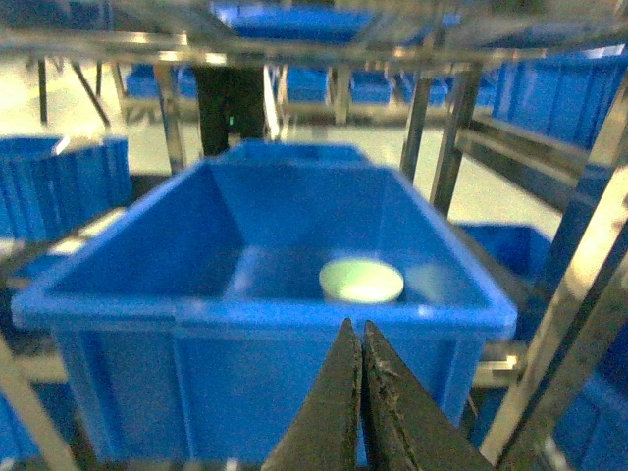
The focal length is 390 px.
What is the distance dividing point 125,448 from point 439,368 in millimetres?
273

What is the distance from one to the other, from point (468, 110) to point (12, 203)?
3.361ft

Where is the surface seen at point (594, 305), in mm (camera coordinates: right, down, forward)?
(345, 80, 496)

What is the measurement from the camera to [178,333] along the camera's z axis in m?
0.26

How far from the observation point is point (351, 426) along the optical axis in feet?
0.21

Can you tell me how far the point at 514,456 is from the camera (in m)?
0.67

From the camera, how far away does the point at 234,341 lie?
0.28m

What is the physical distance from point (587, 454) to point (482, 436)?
22.7cm

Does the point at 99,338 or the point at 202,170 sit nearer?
the point at 99,338

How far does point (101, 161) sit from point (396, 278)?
797 mm

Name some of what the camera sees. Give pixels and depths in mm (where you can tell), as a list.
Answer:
- green bowl (362,280): 615 mm
- large blue bin (266,312)

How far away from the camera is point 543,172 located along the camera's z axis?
643 millimetres

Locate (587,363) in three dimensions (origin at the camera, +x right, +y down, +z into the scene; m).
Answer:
(0.371, 0.170, 0.547)

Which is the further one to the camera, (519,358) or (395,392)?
(519,358)

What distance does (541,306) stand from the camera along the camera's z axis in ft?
1.52

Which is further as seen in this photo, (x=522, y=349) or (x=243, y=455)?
(x=522, y=349)

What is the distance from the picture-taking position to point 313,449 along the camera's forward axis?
0.199 feet

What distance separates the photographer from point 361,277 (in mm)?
616
